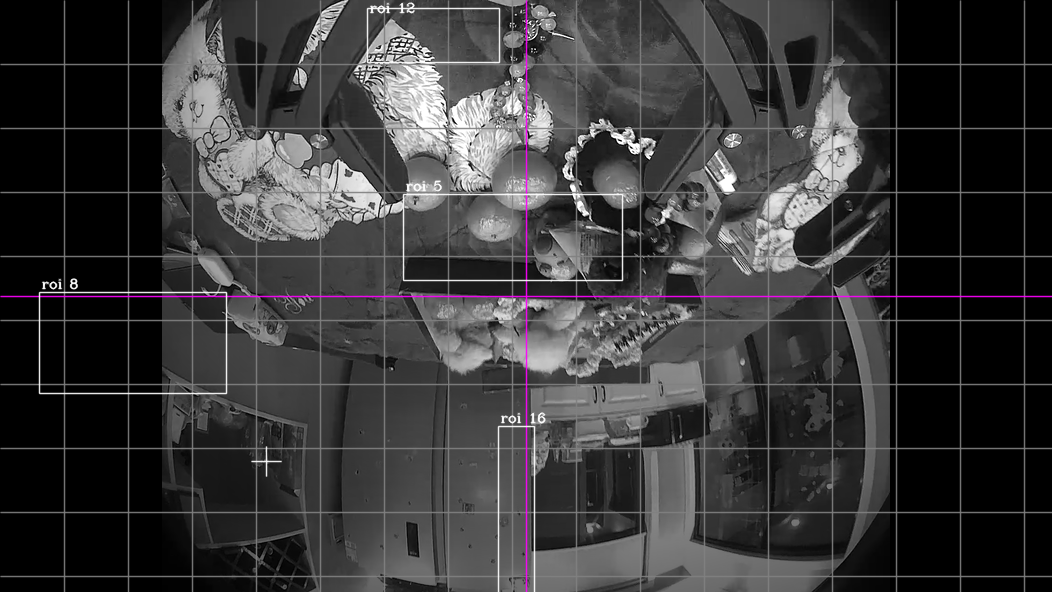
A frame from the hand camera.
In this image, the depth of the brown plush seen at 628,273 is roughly 140 mm.
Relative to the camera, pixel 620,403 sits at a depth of 1774 mm.
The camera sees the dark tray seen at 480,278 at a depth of 253 mm.
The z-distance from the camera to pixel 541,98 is 135 mm.
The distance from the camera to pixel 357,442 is 987 mm.
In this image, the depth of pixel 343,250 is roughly 245 mm.
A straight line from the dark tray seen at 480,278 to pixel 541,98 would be 162 mm long.
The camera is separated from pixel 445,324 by 281 mm.
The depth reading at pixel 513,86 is 127 mm.
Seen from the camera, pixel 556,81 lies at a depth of 125 mm.
